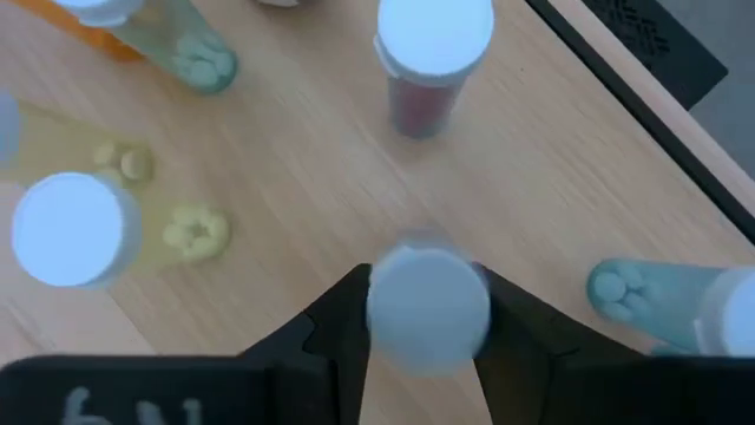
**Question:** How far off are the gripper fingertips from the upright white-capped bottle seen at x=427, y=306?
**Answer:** 2.7 centimeters.

